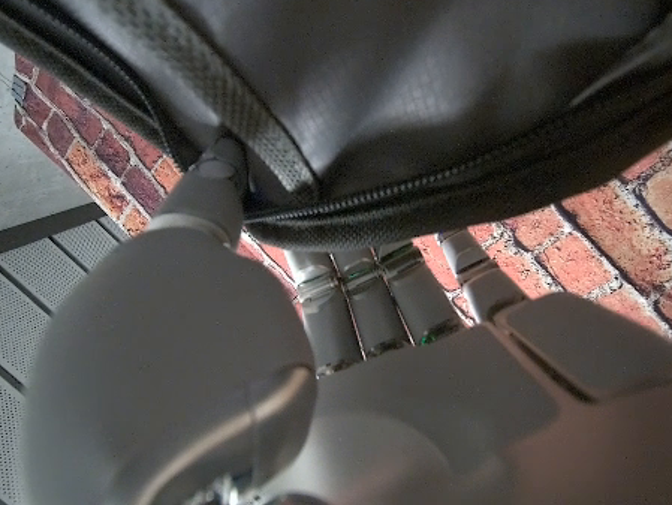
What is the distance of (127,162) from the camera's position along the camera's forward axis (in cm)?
71.3

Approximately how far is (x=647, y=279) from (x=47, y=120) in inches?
45.44

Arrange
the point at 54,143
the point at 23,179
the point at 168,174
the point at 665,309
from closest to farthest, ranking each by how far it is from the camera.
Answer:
the point at 665,309, the point at 168,174, the point at 54,143, the point at 23,179

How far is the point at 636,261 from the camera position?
17.46 inches

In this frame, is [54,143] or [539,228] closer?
[539,228]

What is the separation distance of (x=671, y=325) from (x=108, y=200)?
1029 millimetres

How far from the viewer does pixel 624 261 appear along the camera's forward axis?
448mm

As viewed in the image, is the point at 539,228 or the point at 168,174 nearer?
the point at 539,228

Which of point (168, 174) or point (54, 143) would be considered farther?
point (54, 143)

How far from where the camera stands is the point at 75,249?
4.450ft

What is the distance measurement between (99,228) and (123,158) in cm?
96.2

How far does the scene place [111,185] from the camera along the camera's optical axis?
736 millimetres

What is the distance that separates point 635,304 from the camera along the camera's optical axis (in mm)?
458

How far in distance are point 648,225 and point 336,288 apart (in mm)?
516

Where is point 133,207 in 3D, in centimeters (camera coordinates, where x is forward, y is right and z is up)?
(72.6, -42.8, 8.6)

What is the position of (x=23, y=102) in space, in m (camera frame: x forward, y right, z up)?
(0.785, -0.701, 0.307)

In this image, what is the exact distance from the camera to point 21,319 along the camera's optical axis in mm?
1118

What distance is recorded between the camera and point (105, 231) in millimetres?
1486

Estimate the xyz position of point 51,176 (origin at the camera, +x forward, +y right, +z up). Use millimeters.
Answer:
(1244, -1021, 249)

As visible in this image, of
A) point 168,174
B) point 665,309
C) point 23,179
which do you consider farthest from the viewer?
point 23,179

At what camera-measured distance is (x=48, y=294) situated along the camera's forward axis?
1206 mm

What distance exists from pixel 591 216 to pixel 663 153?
9.8cm
